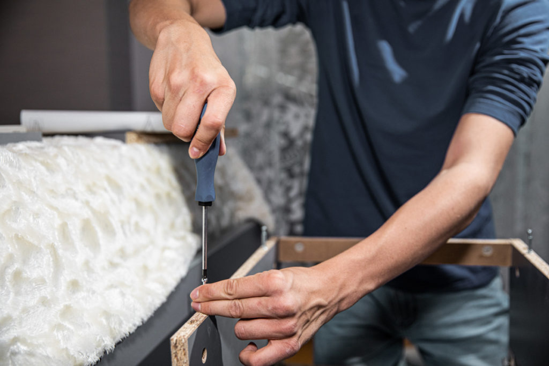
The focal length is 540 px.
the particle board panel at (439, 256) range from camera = 933 millimeters.
